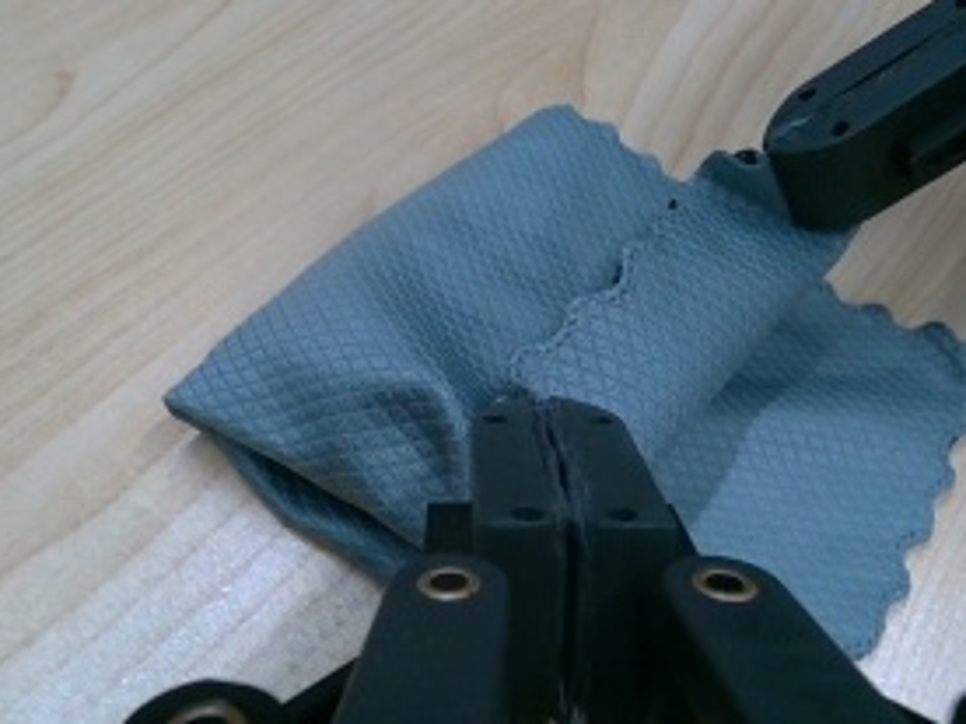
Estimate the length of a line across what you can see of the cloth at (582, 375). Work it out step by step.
Actual size ~ 13.4 cm
Endpoints: (290, 287), (947, 486)
Size in the image = sqrt((947 - 290)**2 + (486 - 287)**2) = 686 px
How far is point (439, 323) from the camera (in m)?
0.124
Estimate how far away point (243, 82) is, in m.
0.211
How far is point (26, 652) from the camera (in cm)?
12.5
